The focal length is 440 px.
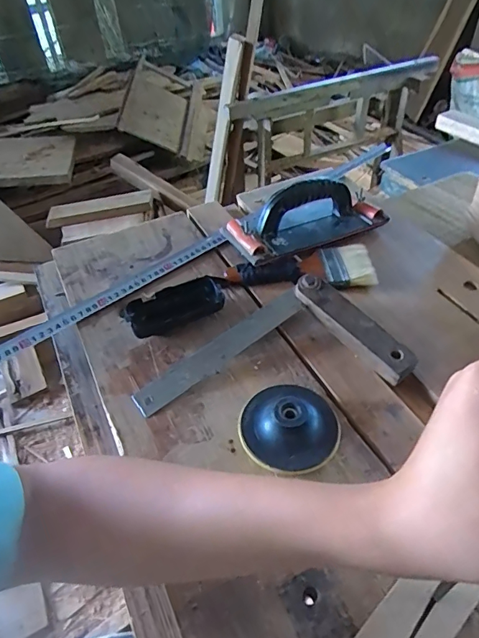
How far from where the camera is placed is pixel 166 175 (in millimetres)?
2440

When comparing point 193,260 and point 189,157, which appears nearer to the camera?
point 193,260

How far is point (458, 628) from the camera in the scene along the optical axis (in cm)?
29.1

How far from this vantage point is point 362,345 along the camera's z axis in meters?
0.46

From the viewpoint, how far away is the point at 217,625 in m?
0.31

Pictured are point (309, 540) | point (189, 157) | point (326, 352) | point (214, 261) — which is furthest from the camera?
point (189, 157)

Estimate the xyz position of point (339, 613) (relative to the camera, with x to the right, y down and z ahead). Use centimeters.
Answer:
(7.0, 20.6, 30.7)

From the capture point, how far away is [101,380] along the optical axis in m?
0.46

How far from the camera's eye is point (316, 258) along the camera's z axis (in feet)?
1.88

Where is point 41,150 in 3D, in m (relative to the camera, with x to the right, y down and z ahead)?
(-1.048, -0.896, 2.332)

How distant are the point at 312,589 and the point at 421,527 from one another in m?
0.17

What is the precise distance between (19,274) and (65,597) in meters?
1.31

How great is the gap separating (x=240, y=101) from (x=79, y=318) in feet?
3.50

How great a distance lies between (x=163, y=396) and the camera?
43.8 cm

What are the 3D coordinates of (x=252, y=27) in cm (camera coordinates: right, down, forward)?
(3.3, -74.5, 112.4)

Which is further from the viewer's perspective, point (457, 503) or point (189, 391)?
point (189, 391)

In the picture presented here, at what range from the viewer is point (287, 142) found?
2625mm

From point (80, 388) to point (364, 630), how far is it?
348 millimetres

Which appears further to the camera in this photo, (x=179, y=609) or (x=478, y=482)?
(x=179, y=609)

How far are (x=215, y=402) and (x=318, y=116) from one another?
137.0cm

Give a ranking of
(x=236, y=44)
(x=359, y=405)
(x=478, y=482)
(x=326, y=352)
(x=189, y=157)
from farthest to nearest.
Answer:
(x=189, y=157) → (x=236, y=44) → (x=326, y=352) → (x=359, y=405) → (x=478, y=482)

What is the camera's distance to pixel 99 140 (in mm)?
2441

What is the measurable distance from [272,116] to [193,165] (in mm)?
1143
